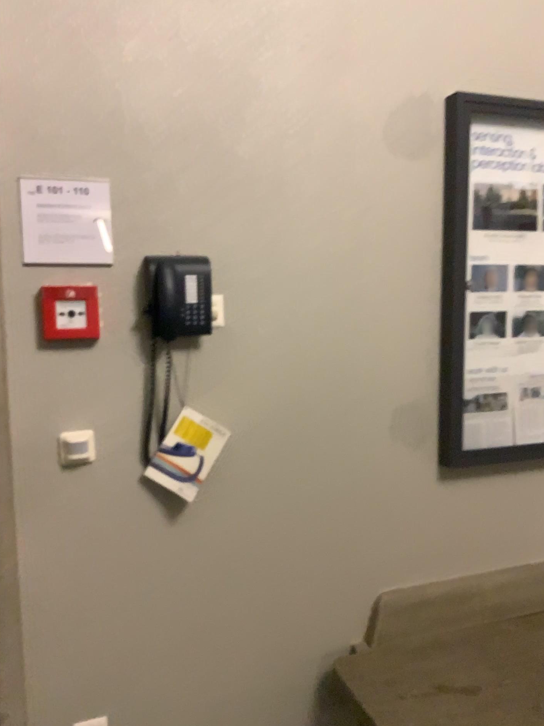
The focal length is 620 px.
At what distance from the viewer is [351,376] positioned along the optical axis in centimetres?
187

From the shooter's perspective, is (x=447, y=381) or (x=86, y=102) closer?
(x=86, y=102)

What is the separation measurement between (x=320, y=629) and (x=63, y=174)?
1.50m

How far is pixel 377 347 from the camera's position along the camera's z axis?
6.20ft

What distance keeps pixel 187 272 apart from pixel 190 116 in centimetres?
42

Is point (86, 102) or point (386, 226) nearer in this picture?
point (86, 102)

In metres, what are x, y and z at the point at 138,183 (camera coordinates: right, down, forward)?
(-0.35, -0.47, 1.60)

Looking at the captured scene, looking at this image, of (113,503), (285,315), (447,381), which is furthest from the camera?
(447,381)

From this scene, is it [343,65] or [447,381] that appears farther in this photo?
[447,381]

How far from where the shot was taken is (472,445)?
2.03m

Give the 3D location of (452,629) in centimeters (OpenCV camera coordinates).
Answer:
(57, 85, 198)

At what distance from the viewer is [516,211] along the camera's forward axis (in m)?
1.99

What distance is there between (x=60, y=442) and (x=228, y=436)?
447mm

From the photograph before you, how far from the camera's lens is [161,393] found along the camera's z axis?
1671 mm

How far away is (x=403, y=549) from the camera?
1.99 metres

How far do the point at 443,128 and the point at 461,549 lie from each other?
1.34 m

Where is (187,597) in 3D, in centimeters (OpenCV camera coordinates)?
(-24, 66, 175)

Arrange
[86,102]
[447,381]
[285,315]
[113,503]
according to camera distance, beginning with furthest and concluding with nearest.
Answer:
[447,381] → [285,315] → [113,503] → [86,102]

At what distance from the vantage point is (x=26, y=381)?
1553 millimetres

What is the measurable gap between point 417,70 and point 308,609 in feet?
5.42

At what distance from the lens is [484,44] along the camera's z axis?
6.27 feet

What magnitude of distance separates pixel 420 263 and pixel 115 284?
3.00 ft

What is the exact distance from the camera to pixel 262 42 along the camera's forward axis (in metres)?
1.68
